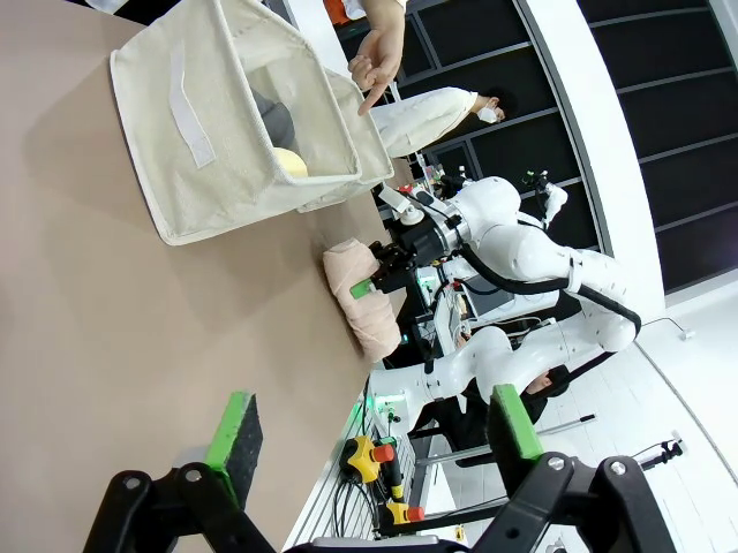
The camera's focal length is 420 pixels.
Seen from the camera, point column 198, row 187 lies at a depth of 33.5 cm.
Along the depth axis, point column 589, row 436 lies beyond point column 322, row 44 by 153.2 cm.
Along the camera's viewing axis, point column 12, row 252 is 20.1 cm out.
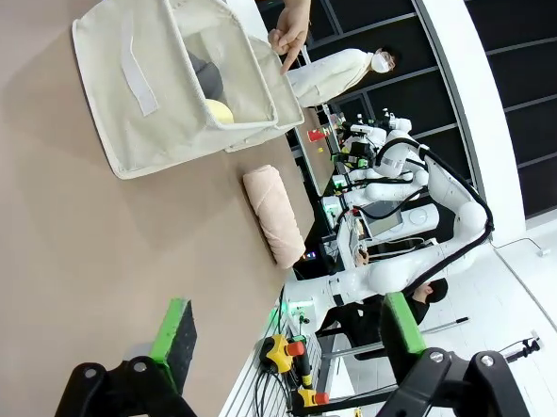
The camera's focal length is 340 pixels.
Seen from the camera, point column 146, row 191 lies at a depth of 40.3 cm.
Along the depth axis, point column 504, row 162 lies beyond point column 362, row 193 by 145.8 cm.
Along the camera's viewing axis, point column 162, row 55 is 30.9 cm out.
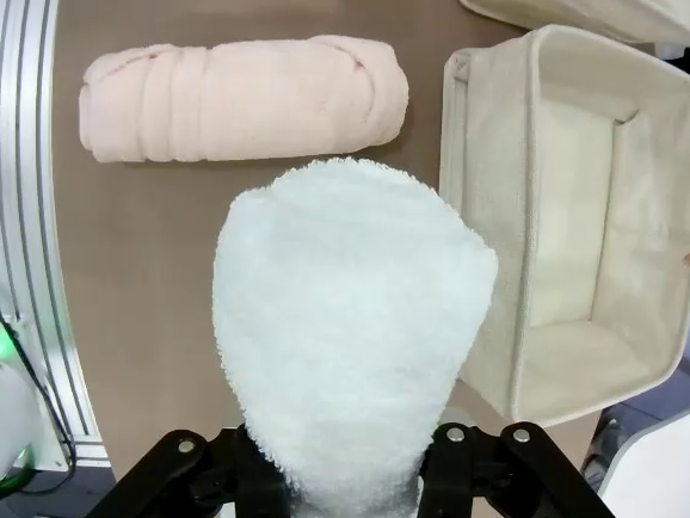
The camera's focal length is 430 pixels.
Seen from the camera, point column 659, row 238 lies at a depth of 35.4 cm.
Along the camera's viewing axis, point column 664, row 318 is 34.2 cm out.
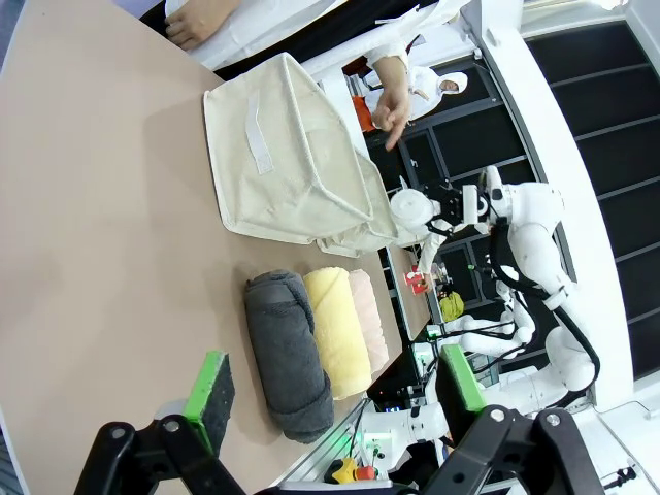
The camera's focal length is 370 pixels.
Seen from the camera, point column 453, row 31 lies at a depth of 395.5 cm.
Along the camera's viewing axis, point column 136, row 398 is 26.0 cm out.
